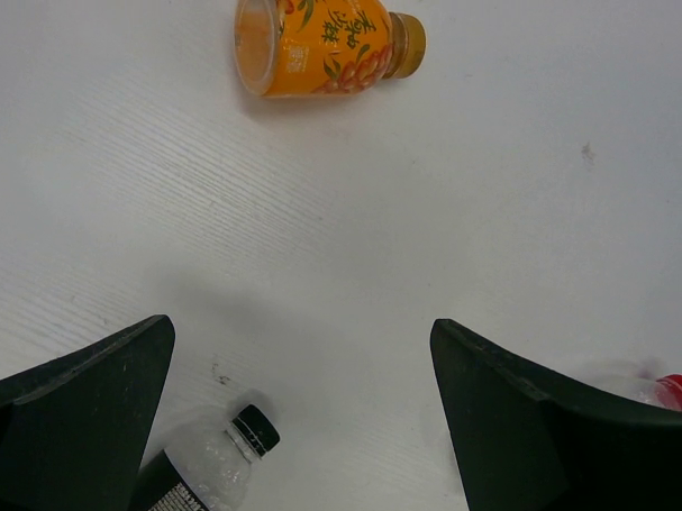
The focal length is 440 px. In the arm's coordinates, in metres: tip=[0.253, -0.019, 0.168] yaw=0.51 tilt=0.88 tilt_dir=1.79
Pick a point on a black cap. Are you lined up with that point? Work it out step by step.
Black cap: pixel (251, 421)
Going straight down, the gripper lands at: (236, 291)
Gap right in the image ≈ 0.006 m
Gap up in the image ≈ -0.084 m
Image right, in the arm's axes = (cos(yaw), sin(yaw)) = (cos(0.51), sin(0.51)) = (0.873, 0.488)
Image up, in the arm's axes = (-sin(yaw), cos(yaw)) = (-0.488, 0.873)
Move = gap right · image right + gap up · image up = 0.006 · (0.873, 0.488) + (-0.084) · (-0.488, 0.873) = (0.046, -0.070) m
Target = tip + move = (0.253, -0.019) + (0.046, -0.070) = (0.299, -0.089) m
Distance to move = √(0.046² + (-0.070)²) = 0.084 m
Lined up (within 0.02 m)? 0.084 ≥ 0.02, so no
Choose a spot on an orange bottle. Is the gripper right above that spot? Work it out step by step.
Orange bottle: pixel (298, 47)
Going straight down, the gripper lands at: (236, 291)
Gap right in the image ≈ 0.024 m
Gap up in the image ≈ 0.135 m
Image right, in the arm's axes = (cos(yaw), sin(yaw)) = (cos(0.51), sin(0.51)) = (0.873, 0.488)
Image up, in the arm's axes = (-sin(yaw), cos(yaw)) = (-0.488, 0.873)
Move = gap right · image right + gap up · image up = 0.024 · (0.873, 0.488) + 0.135 · (-0.488, 0.873) = (-0.045, 0.130) m
Target = tip + move = (0.253, -0.019) + (-0.045, 0.130) = (0.208, 0.111) m
Distance to move = √((-0.045)² + 0.130²) = 0.138 m
Lined up (within 0.02 m)? 0.138 ≥ 0.02, so no
